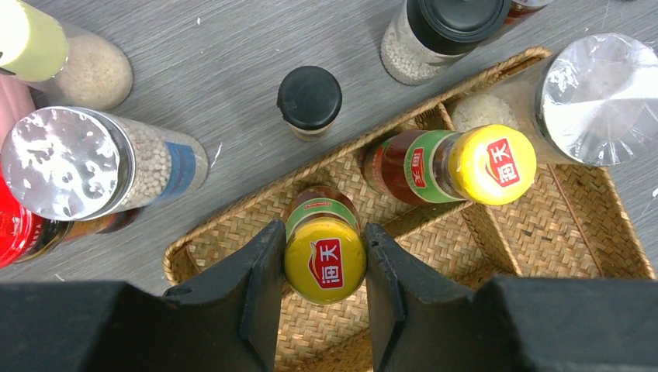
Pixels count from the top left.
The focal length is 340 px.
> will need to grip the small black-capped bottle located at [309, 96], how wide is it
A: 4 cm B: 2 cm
A: 4 cm
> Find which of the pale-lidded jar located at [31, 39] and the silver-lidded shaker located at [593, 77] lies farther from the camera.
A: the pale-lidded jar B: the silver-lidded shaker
A: the pale-lidded jar
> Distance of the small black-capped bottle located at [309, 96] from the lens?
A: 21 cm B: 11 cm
A: 21 cm
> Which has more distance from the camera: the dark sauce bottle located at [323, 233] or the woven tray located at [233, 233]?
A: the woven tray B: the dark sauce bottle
A: the woven tray
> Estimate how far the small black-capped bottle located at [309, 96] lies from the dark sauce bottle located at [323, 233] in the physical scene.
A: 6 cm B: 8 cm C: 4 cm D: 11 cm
D: 11 cm
